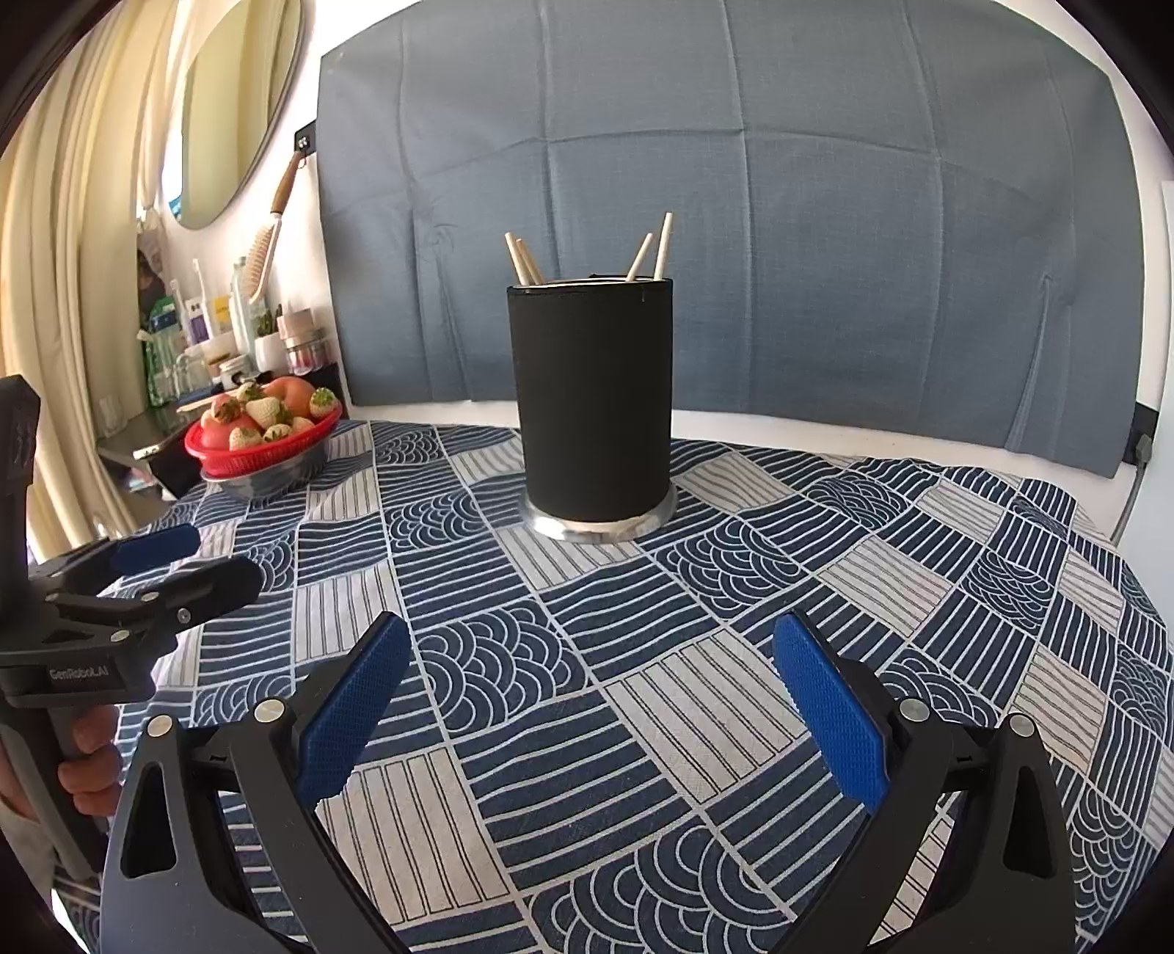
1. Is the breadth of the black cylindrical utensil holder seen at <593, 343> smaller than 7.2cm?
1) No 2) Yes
1) No
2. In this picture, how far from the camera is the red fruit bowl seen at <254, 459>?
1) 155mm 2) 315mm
2) 315mm
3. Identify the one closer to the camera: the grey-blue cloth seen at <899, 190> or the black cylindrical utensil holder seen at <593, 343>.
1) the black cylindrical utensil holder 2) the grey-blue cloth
1) the black cylindrical utensil holder
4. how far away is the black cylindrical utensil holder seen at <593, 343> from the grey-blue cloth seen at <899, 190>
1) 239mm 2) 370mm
2) 370mm
